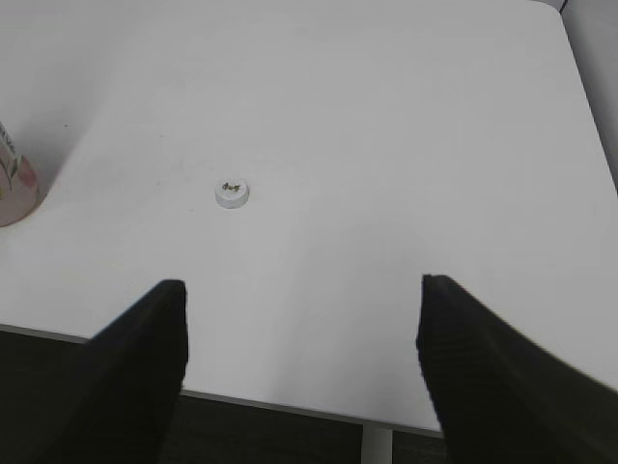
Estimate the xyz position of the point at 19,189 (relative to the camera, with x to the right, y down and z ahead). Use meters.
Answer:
(-0.233, -0.019, 0.382)

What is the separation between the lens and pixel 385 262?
1.282 ft

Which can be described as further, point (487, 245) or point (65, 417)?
point (487, 245)

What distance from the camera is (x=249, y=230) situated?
402 millimetres

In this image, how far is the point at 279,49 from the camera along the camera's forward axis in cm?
54.6

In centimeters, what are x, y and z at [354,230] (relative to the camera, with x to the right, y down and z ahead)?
(3.7, 1.4, 40.8)

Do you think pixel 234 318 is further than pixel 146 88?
No

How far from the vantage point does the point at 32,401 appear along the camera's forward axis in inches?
2.72

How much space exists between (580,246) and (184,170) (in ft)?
1.164

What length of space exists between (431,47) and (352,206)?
258mm

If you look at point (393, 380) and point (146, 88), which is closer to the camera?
point (393, 380)

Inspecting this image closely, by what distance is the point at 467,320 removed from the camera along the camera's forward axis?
0.094 metres

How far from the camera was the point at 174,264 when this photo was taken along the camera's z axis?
38.0 cm

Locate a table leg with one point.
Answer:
[377,440]

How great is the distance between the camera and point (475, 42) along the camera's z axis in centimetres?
57.3

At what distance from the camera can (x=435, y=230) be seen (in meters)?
0.412

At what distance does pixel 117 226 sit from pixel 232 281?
111 millimetres

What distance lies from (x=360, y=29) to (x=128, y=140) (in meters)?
0.305
